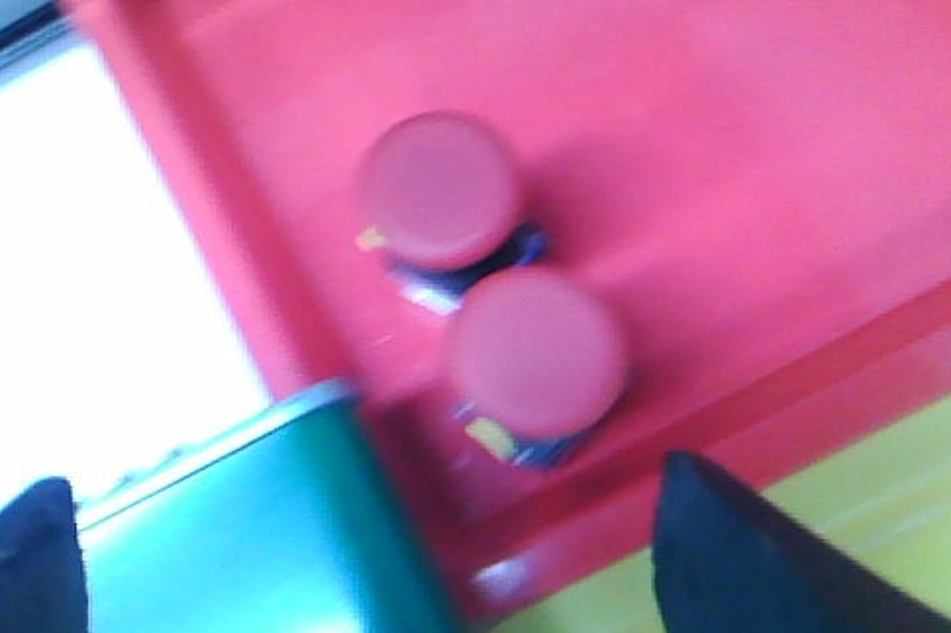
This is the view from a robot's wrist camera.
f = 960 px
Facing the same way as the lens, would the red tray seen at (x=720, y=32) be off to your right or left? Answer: right
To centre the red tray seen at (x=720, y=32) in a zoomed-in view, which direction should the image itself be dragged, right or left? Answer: left
